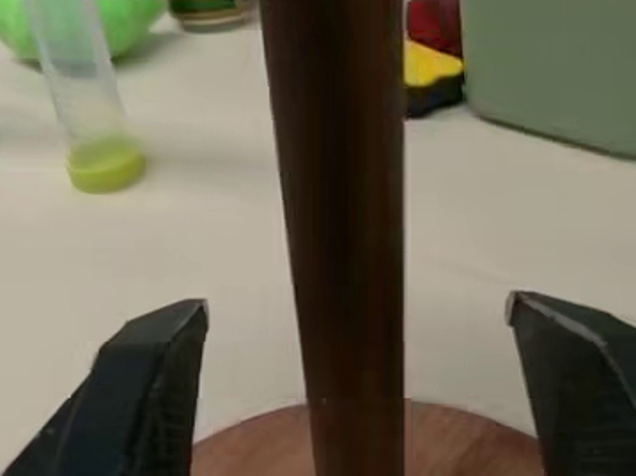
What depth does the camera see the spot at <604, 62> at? Looking through the camera, the spot at <604, 62> is about 281 mm away.
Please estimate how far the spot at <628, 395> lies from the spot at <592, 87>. Measured in 3D, the distance from the spot at <628, 395> to the spot at <592, 87> is 247 mm.
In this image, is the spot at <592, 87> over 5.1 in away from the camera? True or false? true
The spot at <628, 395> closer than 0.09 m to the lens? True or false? true
